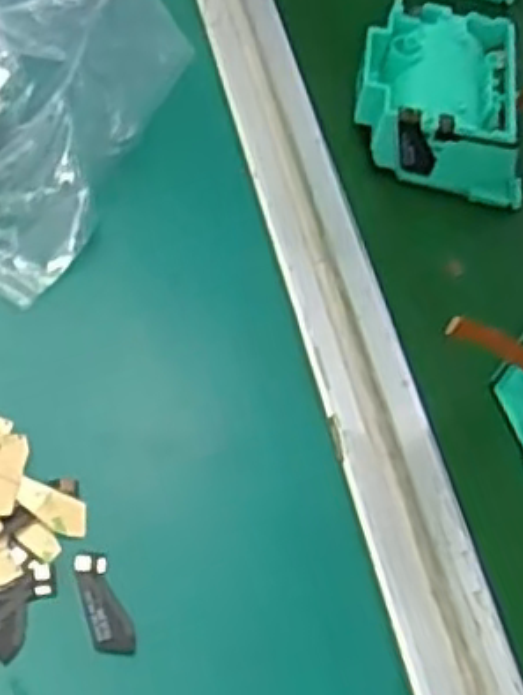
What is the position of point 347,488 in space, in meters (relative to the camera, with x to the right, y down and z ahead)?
(0.031, 0.051, 0.376)

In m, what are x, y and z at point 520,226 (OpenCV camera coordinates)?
(0.113, -0.053, 0.482)

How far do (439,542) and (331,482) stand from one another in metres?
0.043

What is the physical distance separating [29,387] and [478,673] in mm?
185

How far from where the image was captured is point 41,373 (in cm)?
38.0

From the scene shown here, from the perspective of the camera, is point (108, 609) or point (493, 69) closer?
point (108, 609)

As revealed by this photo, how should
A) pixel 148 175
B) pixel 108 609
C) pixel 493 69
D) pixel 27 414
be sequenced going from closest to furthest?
pixel 108 609 → pixel 27 414 → pixel 148 175 → pixel 493 69

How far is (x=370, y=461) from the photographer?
385 mm

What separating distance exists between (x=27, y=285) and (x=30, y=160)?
0.047m

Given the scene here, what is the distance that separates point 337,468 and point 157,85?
180 millimetres

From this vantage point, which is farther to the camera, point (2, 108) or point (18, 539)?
point (2, 108)

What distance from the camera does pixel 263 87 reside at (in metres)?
0.489

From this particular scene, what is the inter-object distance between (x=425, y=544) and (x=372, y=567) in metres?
0.023

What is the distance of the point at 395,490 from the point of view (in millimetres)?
381

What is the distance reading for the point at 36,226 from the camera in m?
0.403

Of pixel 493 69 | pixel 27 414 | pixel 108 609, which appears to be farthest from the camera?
pixel 493 69

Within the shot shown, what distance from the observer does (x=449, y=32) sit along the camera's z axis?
1.576 feet

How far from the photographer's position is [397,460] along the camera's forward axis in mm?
388

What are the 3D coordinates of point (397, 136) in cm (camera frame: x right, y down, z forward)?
(5.6, -8.8, 45.7)

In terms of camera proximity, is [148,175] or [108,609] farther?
[148,175]

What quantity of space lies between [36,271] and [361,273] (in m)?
0.134

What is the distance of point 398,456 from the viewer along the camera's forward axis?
15.34 inches

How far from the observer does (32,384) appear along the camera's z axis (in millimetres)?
377
